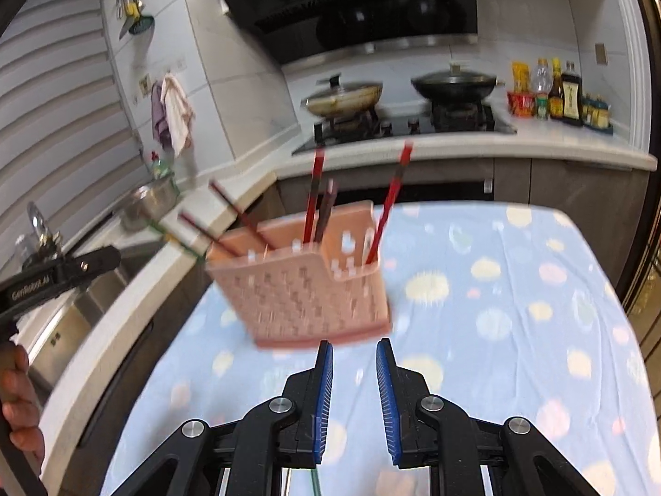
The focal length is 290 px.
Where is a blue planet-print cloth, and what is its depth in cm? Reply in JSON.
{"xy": [509, 317], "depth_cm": 31.6}
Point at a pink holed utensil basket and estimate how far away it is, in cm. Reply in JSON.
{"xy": [295, 296], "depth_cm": 29.8}
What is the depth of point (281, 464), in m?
0.063
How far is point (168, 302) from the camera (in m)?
0.494
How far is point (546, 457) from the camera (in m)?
0.051
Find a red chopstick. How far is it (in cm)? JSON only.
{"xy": [393, 189], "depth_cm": 27.3}
